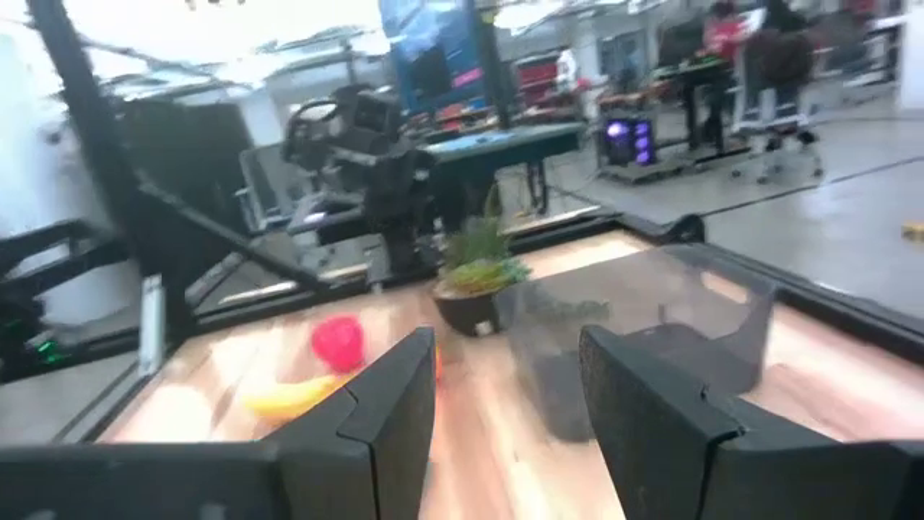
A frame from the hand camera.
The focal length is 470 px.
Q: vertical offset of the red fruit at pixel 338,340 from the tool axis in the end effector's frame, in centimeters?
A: 19.7 cm down
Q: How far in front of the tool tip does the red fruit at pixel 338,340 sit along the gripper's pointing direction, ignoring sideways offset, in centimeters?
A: about 34.3 cm
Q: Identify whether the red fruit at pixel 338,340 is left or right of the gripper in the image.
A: left
